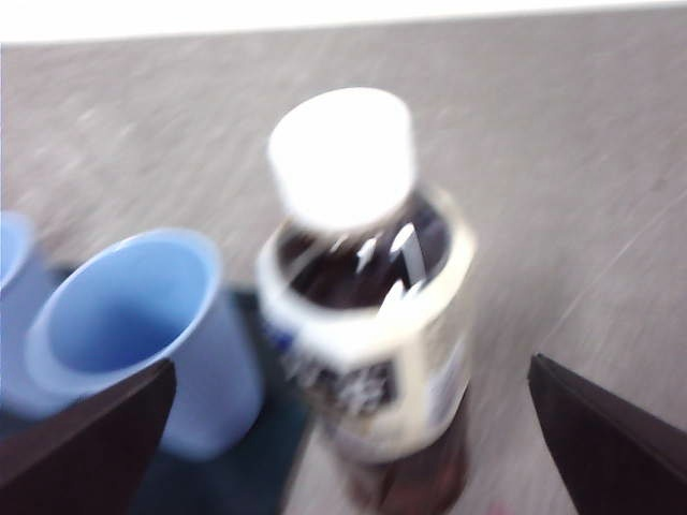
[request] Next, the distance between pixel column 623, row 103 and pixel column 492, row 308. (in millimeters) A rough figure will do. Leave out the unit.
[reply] 247
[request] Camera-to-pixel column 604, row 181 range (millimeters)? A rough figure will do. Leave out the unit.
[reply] 365
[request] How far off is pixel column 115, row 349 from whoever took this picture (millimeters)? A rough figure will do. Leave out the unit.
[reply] 256
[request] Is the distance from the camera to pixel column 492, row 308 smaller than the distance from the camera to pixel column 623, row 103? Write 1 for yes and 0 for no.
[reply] 1
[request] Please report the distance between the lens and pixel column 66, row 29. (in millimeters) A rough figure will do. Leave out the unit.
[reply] 724
